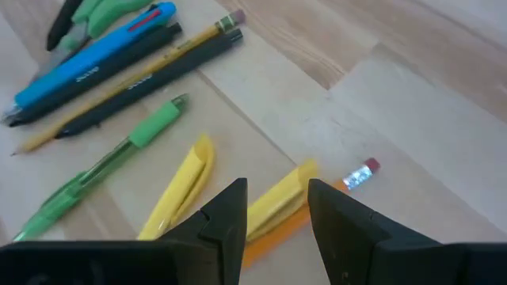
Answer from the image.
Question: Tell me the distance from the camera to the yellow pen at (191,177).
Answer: 14.4 cm

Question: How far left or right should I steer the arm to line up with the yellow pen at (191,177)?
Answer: 4.6 cm left

